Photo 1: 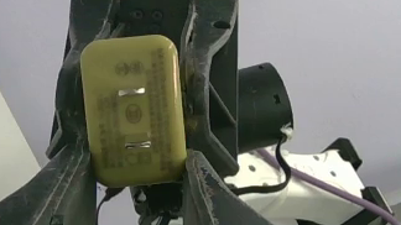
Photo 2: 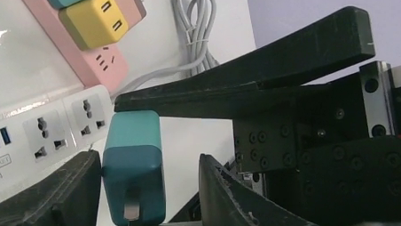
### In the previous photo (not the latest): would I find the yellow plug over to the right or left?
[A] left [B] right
[A]

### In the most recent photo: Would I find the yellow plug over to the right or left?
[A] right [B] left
[B]

